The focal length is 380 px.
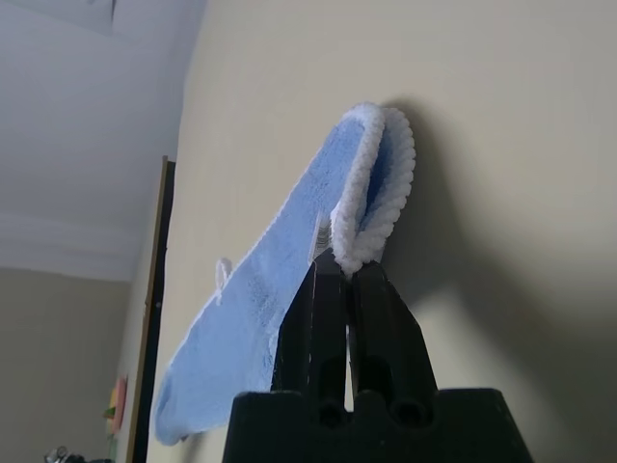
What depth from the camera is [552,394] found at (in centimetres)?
9.4

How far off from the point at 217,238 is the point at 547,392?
15.40 inches

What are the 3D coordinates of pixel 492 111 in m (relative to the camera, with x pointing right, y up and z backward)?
(0.061, 0.039, -0.122)

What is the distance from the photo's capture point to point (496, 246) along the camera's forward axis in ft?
0.374

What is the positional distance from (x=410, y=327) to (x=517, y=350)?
39 mm

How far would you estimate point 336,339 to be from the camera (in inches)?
3.29

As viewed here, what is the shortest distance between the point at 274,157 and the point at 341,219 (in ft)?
0.645

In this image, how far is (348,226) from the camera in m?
0.120

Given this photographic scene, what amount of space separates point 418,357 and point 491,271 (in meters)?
0.050

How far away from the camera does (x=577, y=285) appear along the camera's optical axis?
0.093 metres

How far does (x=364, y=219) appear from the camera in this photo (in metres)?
0.129

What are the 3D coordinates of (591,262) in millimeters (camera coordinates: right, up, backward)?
(69, -8, -91)

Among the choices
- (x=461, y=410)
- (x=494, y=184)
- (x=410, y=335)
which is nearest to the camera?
(x=461, y=410)

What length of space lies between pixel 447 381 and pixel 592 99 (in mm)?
90

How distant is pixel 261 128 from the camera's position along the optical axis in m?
0.352

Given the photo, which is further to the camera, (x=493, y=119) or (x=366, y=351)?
(x=493, y=119)

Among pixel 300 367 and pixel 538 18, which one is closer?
pixel 300 367

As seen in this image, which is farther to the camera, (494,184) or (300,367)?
(494,184)

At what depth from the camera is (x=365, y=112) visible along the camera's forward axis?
0.155 metres

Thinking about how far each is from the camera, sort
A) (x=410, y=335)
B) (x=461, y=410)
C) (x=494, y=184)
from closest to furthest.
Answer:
(x=461, y=410) < (x=410, y=335) < (x=494, y=184)

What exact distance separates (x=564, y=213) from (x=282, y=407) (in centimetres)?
8.6

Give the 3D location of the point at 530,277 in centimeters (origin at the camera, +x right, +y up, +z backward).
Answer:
(6.2, -1.2, -10.3)

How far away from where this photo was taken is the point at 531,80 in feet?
0.366
